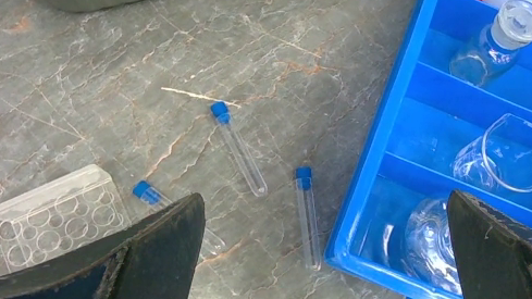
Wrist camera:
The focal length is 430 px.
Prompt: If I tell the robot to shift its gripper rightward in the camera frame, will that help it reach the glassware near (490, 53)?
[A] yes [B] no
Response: A

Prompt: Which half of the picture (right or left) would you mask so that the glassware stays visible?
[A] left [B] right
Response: A

